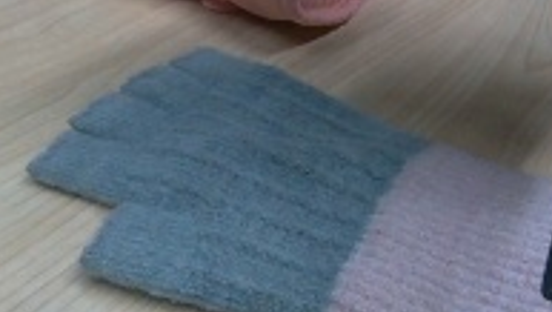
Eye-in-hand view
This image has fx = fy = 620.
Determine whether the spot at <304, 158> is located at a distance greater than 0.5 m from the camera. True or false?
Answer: False
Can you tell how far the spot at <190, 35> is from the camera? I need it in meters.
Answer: 0.279
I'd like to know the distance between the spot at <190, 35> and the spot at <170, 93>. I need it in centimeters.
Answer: 6.8
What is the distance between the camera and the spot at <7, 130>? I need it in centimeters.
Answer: 21.1
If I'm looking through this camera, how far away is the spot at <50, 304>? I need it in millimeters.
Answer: 155
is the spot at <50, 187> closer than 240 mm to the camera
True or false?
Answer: True
